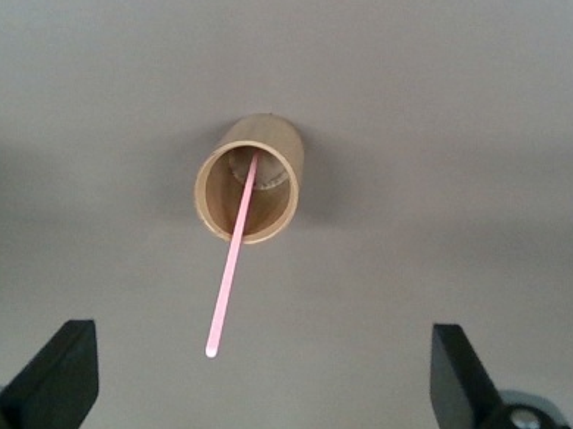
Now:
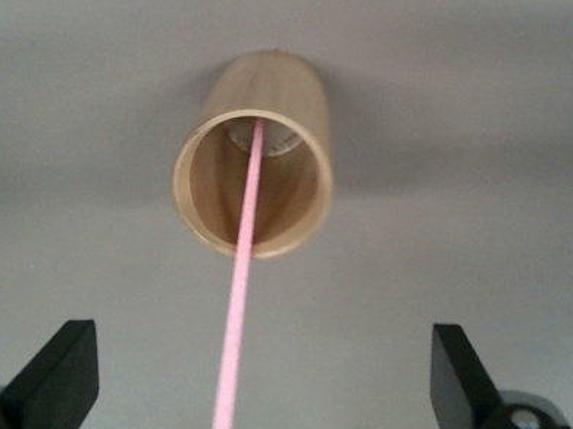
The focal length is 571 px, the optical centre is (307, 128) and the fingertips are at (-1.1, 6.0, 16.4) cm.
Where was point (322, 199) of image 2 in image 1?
[291, 204]
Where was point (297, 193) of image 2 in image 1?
[277, 207]
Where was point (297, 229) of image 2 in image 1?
[275, 225]
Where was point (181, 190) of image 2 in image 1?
[199, 191]
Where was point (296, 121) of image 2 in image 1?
[279, 152]
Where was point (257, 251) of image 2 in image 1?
[246, 239]
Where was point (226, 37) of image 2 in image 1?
[234, 103]
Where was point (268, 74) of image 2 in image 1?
[263, 124]
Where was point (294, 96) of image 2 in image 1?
[280, 138]
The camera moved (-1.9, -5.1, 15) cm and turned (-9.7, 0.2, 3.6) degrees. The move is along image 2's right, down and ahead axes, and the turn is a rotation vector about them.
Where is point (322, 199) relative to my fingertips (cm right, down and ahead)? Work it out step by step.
Match in image 1: (291, 204)
Lens distortion: small
Without the rotation = (291, 204) rotated by (9.7, -0.2, -3.6) degrees = (291, 108)
Parallax in y = 108 − 199 = -91 px
Pixels from centre = 108 − 128 = -20 px
Depth = (focal length × move down − pixels from centre × move ahead) / parallax = (571 × (-5.1) − (-20) × 15) / (-91) = (-2912.1 − (-300)) / (-91) = -2612.1 / (-91) = 28.7 cm
Right of the camera = (x − centre x) × depth / focal length = (322 − 307) × 28.7 / 571 = 0.8 cm
Down from the camera = (y − centre y) × depth / focal length = (199 − 128) × 28.7 / 571 = 3.6 cm
From the fingertips = (right, down, depth) − fingertips = (0.8, 3.6, 28.7) − (-1.1, 6.0, 16.4) = (1.9, -2.4, 12.3) cm
Would the fingertips close on that exact spot? no
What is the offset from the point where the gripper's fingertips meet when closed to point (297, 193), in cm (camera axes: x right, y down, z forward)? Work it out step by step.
Match in image 1: (277, 207)
Lens distortion: small
Without the rotation = (277, 207) rotated by (9.7, -0.2, -3.6) degrees = (277, 112)
Parallax in y = 112 − 193 = -81 px
Pixels from centre = 112 − 128 = -16 px
Depth = (focal length × move down − pixels from centre × move ahead) / parallax = (571 × (-5.1) − (-16) × 15) / (-81) = (-2912.1 − (-240)) / (-81) = -2672.1 / (-81) = 33.0 cm
Right of the camera = (x − centre x) × depth / focal length = (297 − 307) × 33.0 / 571 = -0.6 cm
Down from the camera = (y − centre y) × depth / focal length = (193 − 128) × 33.0 / 571 = 3.8 cm
From the fingertips = (right, down, depth) − fingertips = (-0.6, 3.8, 33.0) − (-1.1, 6.0, 16.4) = (0.5, -2.2, 16.6) cm
Would the fingertips close on that exact spot? no
